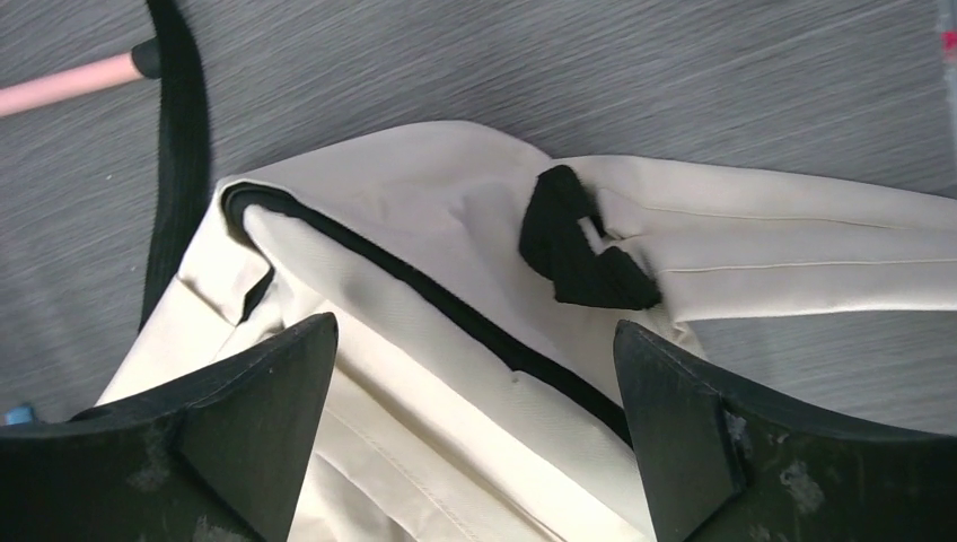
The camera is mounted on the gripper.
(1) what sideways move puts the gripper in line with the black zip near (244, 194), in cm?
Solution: 7.9 left
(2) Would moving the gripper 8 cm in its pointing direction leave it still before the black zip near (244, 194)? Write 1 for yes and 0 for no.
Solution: 0
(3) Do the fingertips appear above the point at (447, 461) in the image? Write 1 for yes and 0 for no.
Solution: 1
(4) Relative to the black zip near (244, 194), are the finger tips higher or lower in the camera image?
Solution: lower
